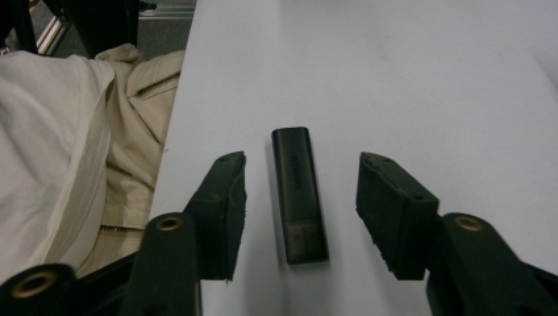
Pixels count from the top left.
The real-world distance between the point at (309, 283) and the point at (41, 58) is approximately 28.0 cm.
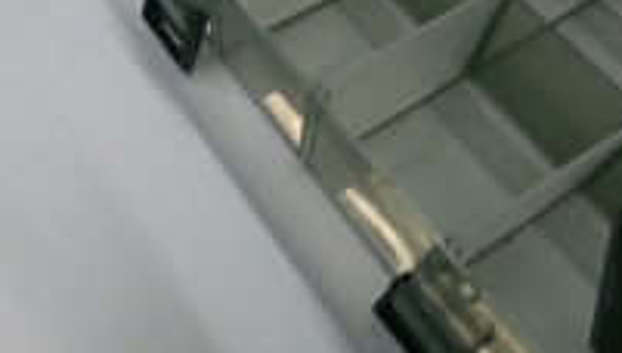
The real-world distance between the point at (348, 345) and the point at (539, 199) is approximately 6.2 cm.
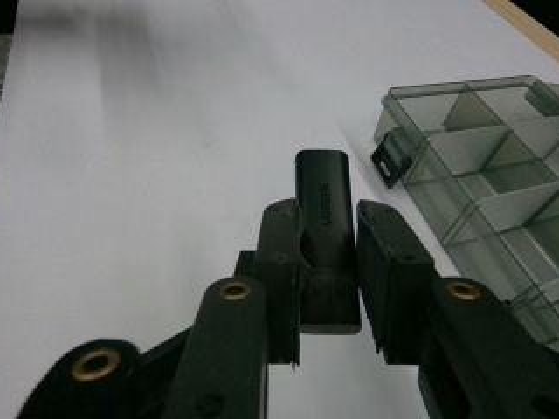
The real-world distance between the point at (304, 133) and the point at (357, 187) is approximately 5.8 cm.
